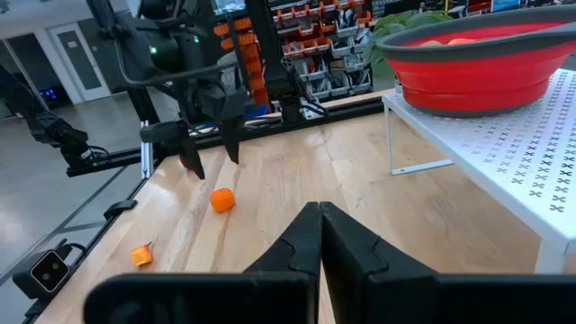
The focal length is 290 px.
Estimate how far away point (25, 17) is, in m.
4.658
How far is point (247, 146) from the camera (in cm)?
73.2
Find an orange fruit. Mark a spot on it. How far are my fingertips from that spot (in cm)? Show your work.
Where the fingertips would meet: at (318, 213), depth ≈ 10.9 cm
Orange fruit: at (221, 200), depth ≈ 48.6 cm
Forward = object depth - fingertip depth = 48.6 - 10.9 = 37.7 cm
Right of the fingertips ≈ -12.4 cm
Down from the fingertips ≈ 4.3 cm
Distance = sqrt(forward^2 + right^2 + down^2) = sqrt(37.7^2 + (-12.4)^2 + 4.3^2) = 39.9 cm
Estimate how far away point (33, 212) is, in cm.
262.1
